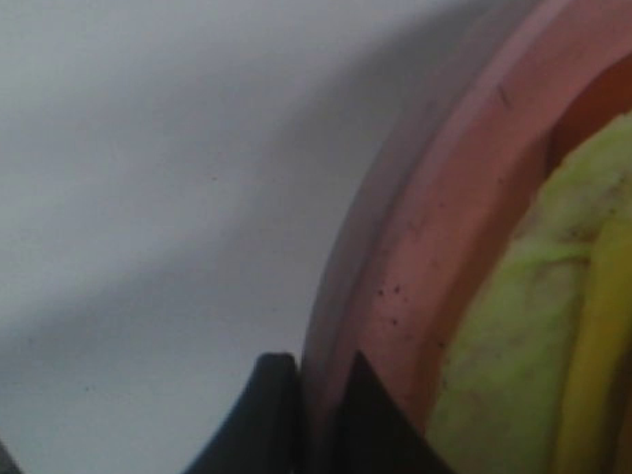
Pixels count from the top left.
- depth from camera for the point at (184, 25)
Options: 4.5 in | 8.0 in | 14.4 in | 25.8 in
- 8.0 in
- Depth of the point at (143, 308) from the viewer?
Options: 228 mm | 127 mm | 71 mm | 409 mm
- 228 mm
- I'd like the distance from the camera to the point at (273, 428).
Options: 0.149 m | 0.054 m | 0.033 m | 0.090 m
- 0.090 m
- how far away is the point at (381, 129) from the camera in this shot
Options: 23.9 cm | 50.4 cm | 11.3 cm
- 23.9 cm
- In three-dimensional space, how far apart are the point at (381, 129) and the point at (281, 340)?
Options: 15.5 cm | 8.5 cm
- 8.5 cm
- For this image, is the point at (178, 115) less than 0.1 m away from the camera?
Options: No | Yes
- No
